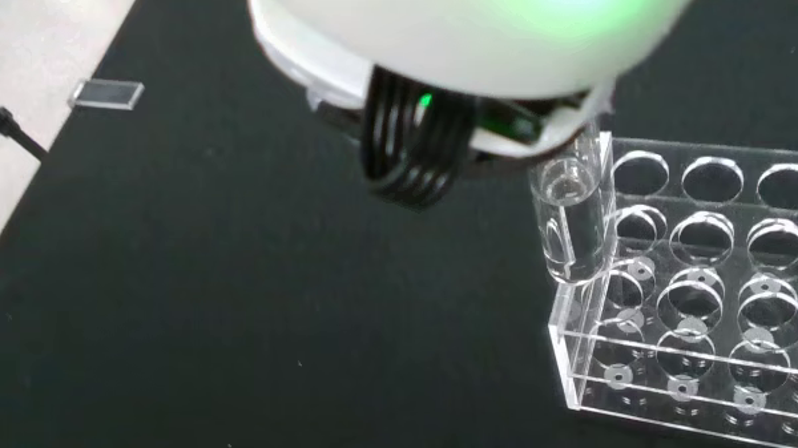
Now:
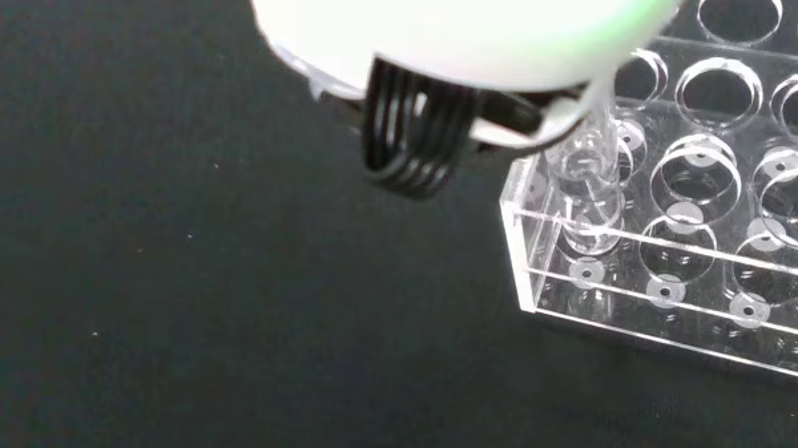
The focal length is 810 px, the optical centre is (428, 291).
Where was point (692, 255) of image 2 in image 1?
[696, 359]
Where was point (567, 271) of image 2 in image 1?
[602, 375]
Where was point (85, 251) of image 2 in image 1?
[217, 383]
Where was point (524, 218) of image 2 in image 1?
[566, 337]
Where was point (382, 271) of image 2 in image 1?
[454, 385]
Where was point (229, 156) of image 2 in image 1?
[327, 302]
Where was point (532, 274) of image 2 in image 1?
[575, 379]
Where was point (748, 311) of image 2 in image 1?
[749, 401]
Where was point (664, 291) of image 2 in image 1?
[681, 388]
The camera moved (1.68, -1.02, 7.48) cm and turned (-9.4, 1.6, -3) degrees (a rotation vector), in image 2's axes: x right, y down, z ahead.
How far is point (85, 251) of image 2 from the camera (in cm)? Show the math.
Same point in image 1: (217, 383)
Lens distortion: small
With the camera's turn undone = (217, 383) rotated by (9.4, -1.6, 3) degrees = (192, 238)
Parallax in x = 192 - 85 = 107 px
Pixels from centre = 192 - 428 = -236 px
Depth = (focal length × move right - pixels from centre × move ahead) / parallax = (810 × 1.68 - (-236) × 7.48) / 107 = (1360.8 - (-1765.28)) / 107 = 3126.08 / 107 = 29.2 cm
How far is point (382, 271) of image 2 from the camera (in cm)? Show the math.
Same point in image 1: (454, 385)
Lens distortion: small
With the camera's turn undone = (454, 385) rotated by (9.4, -1.6, 3) degrees = (430, 252)
Parallax in x = 430 - 382 = 48 px
Pixels from centre = 430 - 428 = 2 px
Depth = (focal length × move right - pixels from centre × move ahead) / parallax = (810 × 1.68 - 2 × 7.48) / 48 = (1360.8 - 14.96) / 48 = 1345.84 / 48 = 28.0 cm
